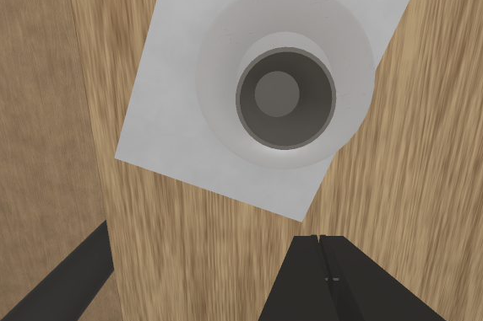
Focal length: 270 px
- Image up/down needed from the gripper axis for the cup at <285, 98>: up
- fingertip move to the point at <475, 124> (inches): right: 8, up: 0 and forward: 8
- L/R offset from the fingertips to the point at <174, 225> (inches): left: 5
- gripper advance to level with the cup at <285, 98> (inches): 7
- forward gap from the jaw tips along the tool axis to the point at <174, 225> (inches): 7
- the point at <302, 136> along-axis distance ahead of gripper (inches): 5
